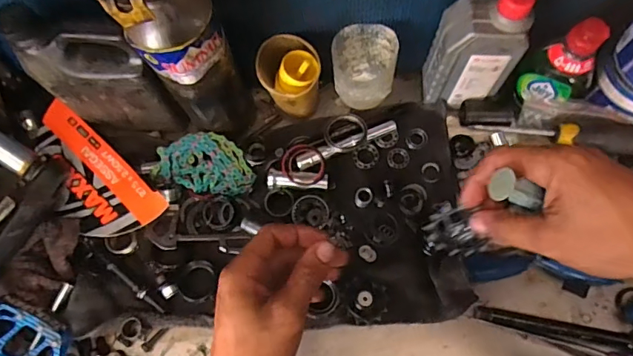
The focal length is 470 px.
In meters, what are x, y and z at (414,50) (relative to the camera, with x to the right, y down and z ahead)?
(0.119, -0.154, 0.574)

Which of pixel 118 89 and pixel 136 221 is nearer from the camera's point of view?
pixel 118 89

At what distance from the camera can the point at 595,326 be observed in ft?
1.645

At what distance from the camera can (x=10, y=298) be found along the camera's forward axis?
486 millimetres

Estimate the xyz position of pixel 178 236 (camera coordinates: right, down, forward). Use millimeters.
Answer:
(-155, 65, 531)

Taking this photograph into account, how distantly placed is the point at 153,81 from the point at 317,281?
261 millimetres

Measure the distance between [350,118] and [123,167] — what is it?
0.270 meters

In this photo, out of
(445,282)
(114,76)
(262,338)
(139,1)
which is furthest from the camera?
(445,282)

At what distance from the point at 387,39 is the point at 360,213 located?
0.199m

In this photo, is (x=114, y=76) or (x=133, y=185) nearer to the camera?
(x=114, y=76)

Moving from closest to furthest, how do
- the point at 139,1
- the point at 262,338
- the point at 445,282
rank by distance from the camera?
1. the point at 139,1
2. the point at 262,338
3. the point at 445,282

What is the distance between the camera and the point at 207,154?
0.548m

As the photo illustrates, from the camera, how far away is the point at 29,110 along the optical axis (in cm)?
59.8

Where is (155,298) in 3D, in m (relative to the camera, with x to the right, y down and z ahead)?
(-0.176, 0.132, 0.516)

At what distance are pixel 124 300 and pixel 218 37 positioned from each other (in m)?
0.305

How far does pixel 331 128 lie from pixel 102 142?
0.274m

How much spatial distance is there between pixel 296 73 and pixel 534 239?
1.001 ft

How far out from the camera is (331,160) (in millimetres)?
563

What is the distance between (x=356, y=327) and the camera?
1.647ft

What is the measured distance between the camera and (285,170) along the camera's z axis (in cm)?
54.3

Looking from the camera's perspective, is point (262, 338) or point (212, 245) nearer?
point (262, 338)

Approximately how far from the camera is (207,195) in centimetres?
56.3

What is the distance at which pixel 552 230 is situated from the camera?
304 mm
